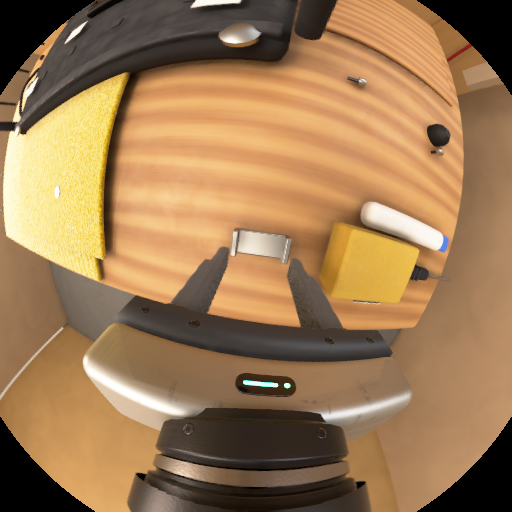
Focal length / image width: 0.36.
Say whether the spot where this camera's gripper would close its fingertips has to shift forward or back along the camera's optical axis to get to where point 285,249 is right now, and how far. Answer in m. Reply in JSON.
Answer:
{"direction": "forward", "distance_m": 0.021}

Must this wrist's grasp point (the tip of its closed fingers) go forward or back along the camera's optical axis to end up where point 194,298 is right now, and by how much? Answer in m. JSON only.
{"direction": "back", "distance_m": 0.107}

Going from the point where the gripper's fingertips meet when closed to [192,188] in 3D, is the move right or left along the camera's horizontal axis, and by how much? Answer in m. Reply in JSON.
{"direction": "left", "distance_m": 0.090}

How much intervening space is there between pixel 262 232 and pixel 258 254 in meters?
0.031

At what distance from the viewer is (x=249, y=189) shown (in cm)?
22.6

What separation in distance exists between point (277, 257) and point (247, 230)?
55mm

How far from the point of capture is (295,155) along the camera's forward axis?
0.208 m

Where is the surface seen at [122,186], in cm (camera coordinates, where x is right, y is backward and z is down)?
(-21.4, -22.2, -11.2)

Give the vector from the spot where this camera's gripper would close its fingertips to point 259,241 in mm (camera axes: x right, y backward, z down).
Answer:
(1, -34, -27)

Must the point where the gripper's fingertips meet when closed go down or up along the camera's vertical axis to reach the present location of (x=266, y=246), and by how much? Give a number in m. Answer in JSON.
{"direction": "up", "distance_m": 0.020}

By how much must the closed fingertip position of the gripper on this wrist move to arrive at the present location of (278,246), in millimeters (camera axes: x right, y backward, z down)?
(27, -36, -20)

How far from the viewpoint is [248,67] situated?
161 mm

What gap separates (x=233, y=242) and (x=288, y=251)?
7.1 centimetres

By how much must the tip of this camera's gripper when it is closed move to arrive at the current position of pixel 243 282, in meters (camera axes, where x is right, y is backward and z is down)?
(-0.022, -0.062, 0.032)

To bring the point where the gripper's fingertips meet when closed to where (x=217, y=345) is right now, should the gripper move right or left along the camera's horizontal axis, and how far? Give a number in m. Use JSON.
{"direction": "left", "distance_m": 0.017}

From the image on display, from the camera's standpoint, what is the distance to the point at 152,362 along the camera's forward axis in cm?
4.4

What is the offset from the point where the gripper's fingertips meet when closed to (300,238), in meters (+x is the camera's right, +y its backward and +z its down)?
(0.058, -0.037, -0.032)

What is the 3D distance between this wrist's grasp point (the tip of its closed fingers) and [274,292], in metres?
0.086

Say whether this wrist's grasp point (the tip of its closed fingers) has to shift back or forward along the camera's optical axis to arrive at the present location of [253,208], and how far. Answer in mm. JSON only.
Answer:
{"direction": "forward", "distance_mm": 26}

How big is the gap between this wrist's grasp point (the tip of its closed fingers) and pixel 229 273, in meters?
0.074
